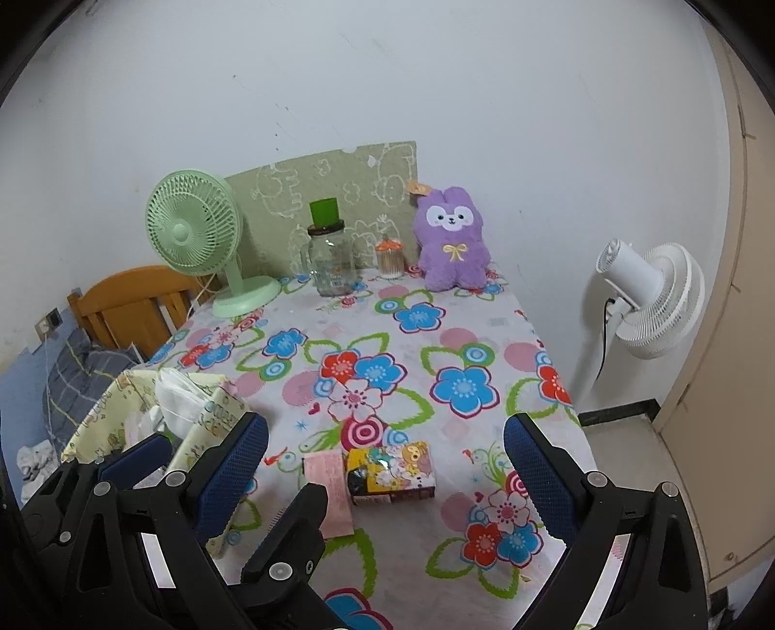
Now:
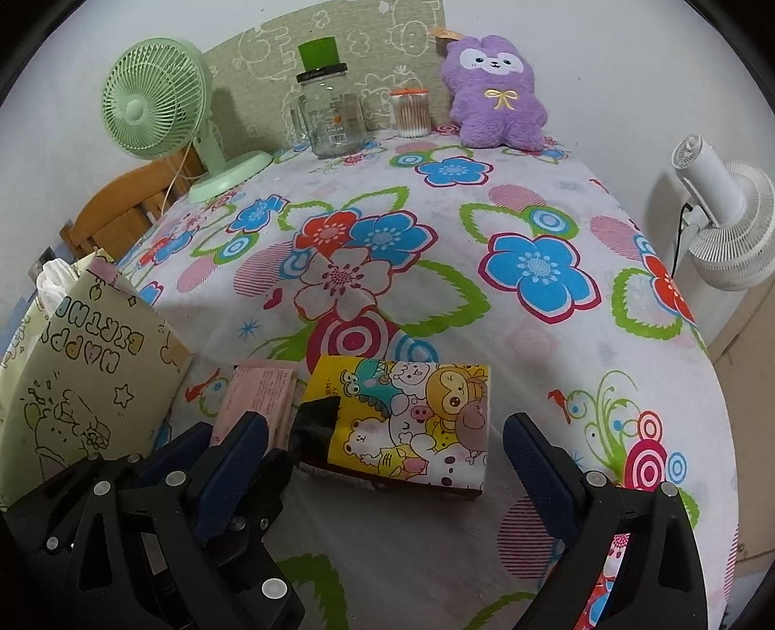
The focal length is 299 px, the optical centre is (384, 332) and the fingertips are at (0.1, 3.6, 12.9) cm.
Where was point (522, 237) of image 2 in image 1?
[457, 369]
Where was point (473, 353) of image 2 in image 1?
[424, 436]
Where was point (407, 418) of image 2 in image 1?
[397, 467]
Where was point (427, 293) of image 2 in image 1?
[401, 407]
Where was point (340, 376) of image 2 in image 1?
[364, 456]
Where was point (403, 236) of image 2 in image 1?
[387, 372]
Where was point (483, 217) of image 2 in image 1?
[435, 357]
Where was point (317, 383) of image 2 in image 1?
[354, 460]
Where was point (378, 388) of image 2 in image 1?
[382, 458]
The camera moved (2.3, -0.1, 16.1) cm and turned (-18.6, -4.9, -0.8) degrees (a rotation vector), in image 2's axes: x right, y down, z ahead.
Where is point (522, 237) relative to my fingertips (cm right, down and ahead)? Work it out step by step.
In image 1: (457, 369)
Lens distortion: too large to triangulate
Estimated depth ≈ 19.2 cm
Right of the camera ≈ 9.9 cm
Down from the camera ≈ -6.8 cm
From the fingertips = (right, down, depth) - fingertips = (9.9, -6.8, 19.2) - (0.1, 3.6, 12.9) = (9.8, -10.4, 6.3) cm
Between the fingers? no
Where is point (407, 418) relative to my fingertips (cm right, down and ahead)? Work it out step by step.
In image 1: (397, 467)
Lens distortion: too large to triangulate
Estimated depth ≈ 10.2 cm
Right of the camera ≈ 0.8 cm
Down from the camera ≈ 3.1 cm
From the fingertips = (right, down, depth) - fingertips = (0.8, 3.1, 10.2) - (0.1, 3.6, 12.9) = (0.7, -0.5, -2.7) cm
Between the fingers? maybe
